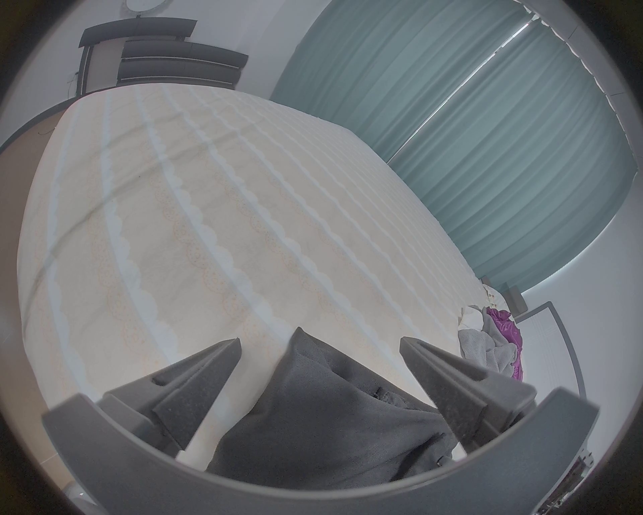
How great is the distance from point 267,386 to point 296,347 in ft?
0.126

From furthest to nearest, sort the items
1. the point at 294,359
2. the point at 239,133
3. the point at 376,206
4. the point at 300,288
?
the point at 376,206 → the point at 239,133 → the point at 300,288 → the point at 294,359

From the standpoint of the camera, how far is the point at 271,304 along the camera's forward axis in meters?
0.153

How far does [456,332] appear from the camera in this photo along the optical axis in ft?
1.102

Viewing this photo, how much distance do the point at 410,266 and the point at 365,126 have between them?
1.480 metres

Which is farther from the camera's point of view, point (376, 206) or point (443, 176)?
point (443, 176)

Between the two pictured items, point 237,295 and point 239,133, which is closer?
point 237,295

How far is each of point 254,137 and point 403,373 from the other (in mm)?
476

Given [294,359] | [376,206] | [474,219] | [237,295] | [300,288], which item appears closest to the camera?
[294,359]

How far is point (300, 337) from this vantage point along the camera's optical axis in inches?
5.72

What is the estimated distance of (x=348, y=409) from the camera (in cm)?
11.8

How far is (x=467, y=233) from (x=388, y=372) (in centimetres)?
153.0

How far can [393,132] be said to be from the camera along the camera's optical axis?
116.4 centimetres

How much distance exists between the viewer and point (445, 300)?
382 mm

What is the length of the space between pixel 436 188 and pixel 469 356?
131.8 cm

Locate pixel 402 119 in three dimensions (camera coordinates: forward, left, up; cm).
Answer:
(107.4, -64.7, 110.7)

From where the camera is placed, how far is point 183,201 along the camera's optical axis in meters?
0.151

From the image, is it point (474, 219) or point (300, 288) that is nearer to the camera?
point (300, 288)

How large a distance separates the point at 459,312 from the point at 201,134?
2.387 feet

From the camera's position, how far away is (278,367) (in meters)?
0.120

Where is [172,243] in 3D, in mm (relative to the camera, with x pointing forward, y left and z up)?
(127, 134, 14)

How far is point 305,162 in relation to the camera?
1.130ft

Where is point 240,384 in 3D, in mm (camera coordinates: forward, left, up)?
(102, 59, -92)
